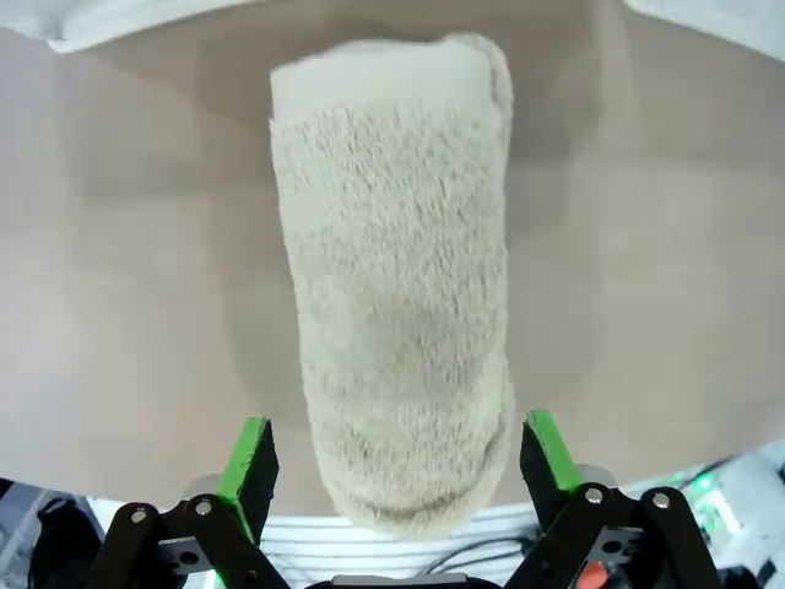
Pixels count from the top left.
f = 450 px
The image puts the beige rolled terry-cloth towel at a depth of 15 centimeters.
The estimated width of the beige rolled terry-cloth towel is 8 centimeters.
